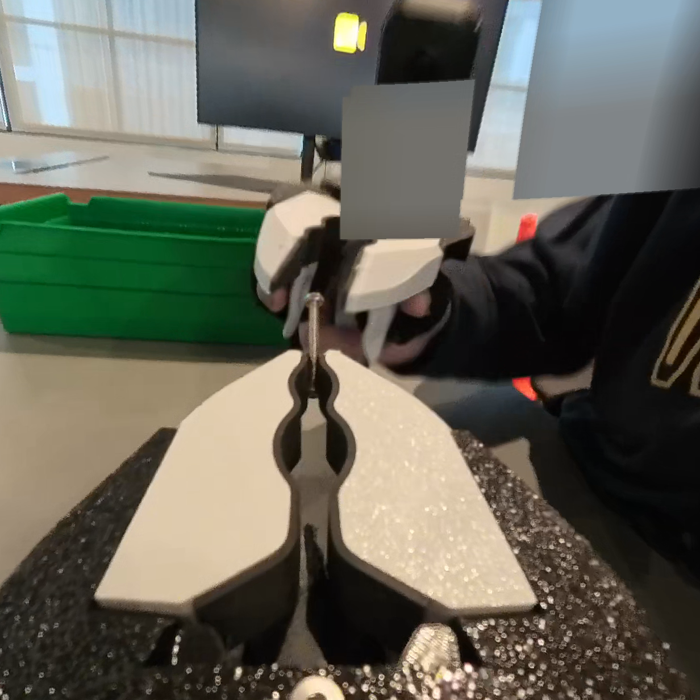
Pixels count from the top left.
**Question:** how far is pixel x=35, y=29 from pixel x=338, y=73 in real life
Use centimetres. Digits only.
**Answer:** 234.7

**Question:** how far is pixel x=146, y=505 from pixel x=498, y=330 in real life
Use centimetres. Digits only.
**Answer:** 32.4

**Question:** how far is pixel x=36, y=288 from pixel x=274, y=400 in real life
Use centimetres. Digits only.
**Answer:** 38.3

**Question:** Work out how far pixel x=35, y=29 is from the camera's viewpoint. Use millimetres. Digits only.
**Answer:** 3208

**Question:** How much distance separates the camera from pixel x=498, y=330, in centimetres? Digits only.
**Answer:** 36.1

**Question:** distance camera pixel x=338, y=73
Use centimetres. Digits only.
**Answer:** 258.8

